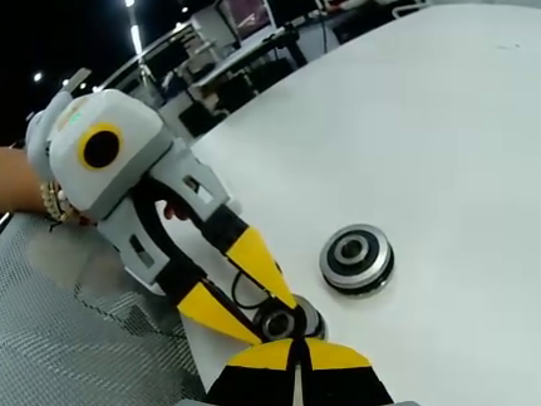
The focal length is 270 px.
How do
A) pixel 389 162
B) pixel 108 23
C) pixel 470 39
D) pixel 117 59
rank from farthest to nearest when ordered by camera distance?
pixel 117 59 > pixel 108 23 > pixel 470 39 > pixel 389 162

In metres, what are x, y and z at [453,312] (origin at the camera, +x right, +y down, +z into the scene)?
(0.091, 0.055, 0.102)

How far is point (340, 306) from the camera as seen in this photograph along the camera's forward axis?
142mm

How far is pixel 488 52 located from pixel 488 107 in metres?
0.200

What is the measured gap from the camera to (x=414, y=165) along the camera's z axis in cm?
18.8

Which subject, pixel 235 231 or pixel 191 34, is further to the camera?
pixel 191 34

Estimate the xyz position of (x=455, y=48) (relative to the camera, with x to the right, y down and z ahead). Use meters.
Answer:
(0.304, -0.269, 0.313)

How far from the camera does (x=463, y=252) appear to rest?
12.0 cm

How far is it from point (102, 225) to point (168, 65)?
3.885m

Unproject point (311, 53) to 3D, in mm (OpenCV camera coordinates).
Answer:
(311, -1228, 1915)

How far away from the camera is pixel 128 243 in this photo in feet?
0.471

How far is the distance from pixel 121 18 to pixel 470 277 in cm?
478.8

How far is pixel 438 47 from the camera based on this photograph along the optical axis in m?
0.344

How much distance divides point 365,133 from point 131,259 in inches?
9.36

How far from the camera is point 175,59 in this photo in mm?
3198

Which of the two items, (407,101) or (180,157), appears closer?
(180,157)

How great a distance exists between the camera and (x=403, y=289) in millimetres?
128

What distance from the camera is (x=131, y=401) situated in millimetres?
129

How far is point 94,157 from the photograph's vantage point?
11.3 centimetres

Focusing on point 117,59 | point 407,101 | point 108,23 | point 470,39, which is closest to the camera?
point 407,101

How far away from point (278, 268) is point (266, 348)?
57 millimetres

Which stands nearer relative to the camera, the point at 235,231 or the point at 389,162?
the point at 235,231

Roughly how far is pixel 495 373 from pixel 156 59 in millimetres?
4092
